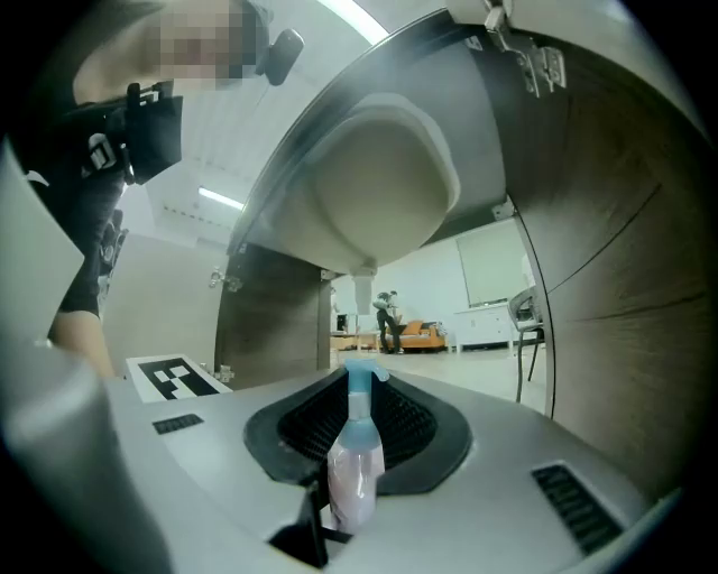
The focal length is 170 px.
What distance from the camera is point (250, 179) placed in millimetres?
2354

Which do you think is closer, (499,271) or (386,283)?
(499,271)

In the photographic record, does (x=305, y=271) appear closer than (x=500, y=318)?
Yes

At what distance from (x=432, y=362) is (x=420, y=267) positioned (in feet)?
8.670

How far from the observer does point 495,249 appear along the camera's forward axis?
3079 millimetres

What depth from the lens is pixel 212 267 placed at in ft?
1.391

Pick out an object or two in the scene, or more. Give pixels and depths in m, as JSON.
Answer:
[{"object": "sink bowl", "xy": [383, 191], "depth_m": 0.263}]

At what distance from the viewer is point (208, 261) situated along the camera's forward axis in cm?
41.6

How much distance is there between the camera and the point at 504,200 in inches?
13.10

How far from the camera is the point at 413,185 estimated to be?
10.56 inches

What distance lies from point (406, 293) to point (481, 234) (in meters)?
2.323

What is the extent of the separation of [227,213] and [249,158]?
1714 mm

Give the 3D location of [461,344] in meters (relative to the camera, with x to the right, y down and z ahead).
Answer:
(1.919, 1.088, 2.726)

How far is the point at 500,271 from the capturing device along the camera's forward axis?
9.656 ft

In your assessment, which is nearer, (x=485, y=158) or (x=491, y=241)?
(x=485, y=158)

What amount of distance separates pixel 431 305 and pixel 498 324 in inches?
62.95

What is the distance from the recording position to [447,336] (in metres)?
3.291

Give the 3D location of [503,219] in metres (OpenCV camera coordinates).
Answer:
(0.383, -0.175, 0.345)
